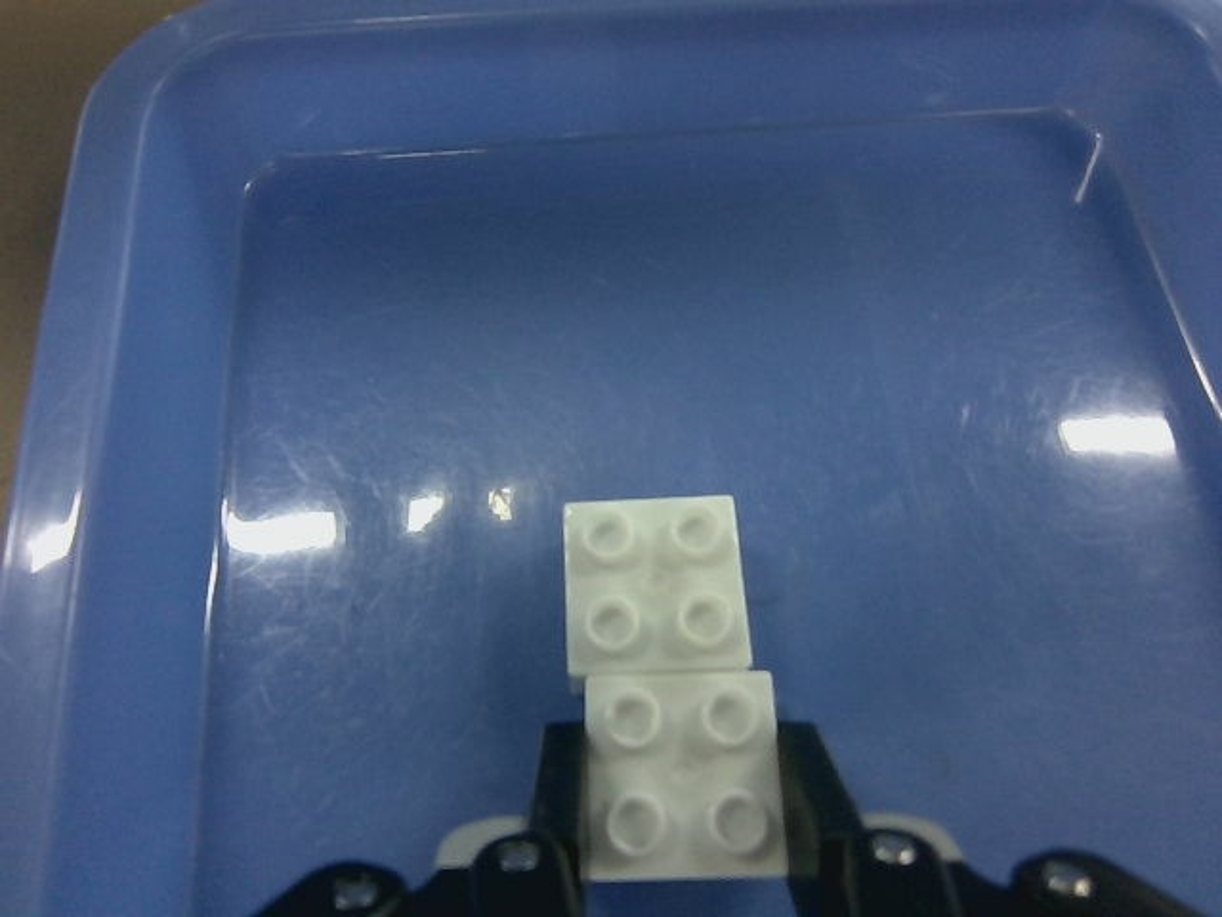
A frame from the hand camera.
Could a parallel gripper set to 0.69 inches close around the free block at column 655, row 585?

no

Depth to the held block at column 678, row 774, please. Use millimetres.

144

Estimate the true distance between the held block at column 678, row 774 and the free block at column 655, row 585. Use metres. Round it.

0.03

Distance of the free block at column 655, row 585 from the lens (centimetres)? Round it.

16

